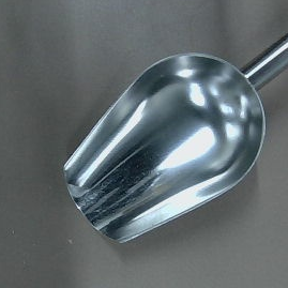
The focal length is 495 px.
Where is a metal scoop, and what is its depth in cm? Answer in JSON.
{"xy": [168, 148], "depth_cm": 35.1}
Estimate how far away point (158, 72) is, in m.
0.336
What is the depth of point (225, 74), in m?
0.320
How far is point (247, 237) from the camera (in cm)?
35.9
